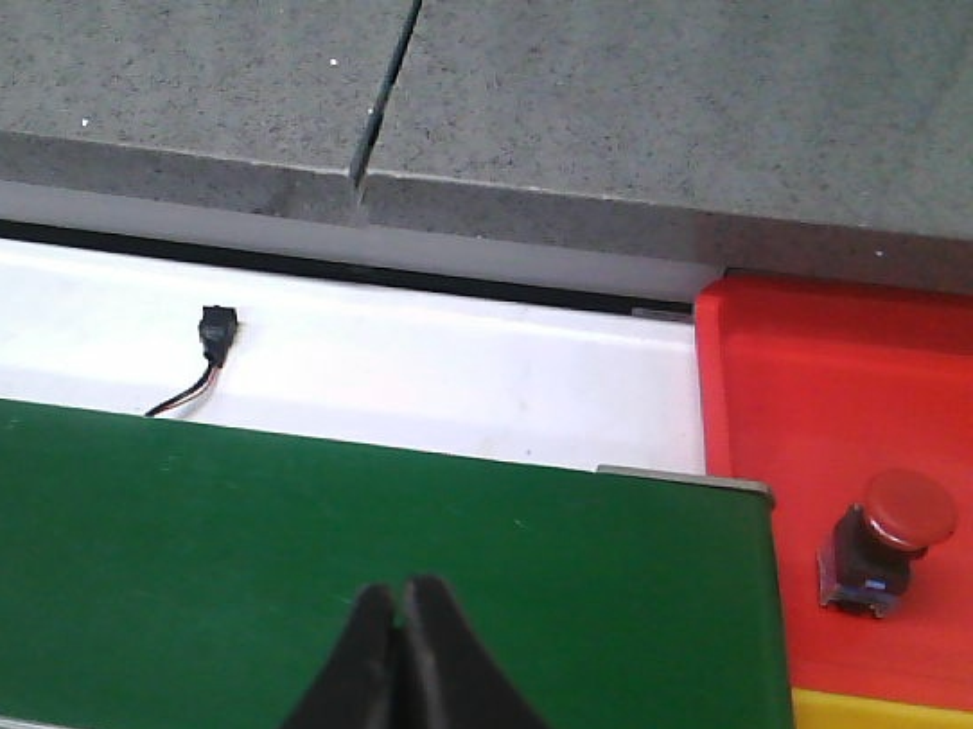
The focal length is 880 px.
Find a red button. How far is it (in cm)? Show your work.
Location: (911, 512)
Endpoints: (910, 471), (910, 550)
Span in the image = 550 - 471 = 79 px
True span: about 3.6 cm
Depth = focal length * true span / span in the image = 880 * 3.6 / 79 = 40.1 cm
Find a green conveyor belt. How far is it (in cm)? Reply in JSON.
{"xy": [130, 575], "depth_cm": 38.1}
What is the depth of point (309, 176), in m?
0.513
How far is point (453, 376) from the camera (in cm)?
53.4
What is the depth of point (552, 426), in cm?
50.9
